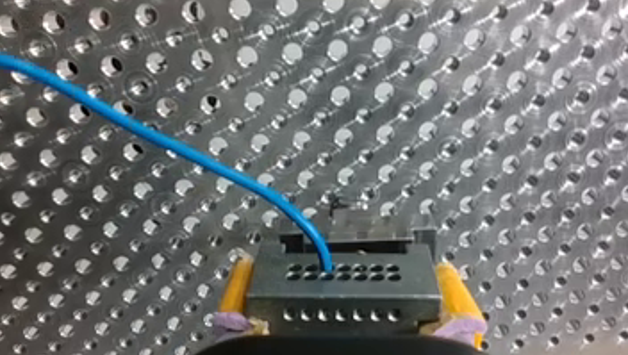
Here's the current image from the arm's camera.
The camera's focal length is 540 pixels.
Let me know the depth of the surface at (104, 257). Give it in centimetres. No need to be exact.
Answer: 28 cm.
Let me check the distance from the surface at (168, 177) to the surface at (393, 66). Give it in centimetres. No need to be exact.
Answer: 12 cm.
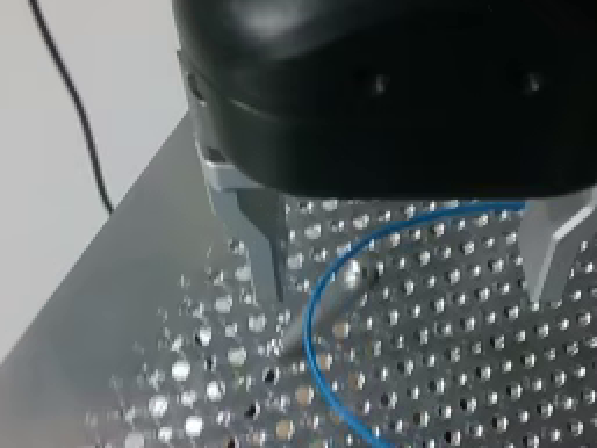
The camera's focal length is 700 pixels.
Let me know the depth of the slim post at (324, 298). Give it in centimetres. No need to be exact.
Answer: 38 cm.
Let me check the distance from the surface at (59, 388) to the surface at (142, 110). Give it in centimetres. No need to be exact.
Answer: 15 cm.
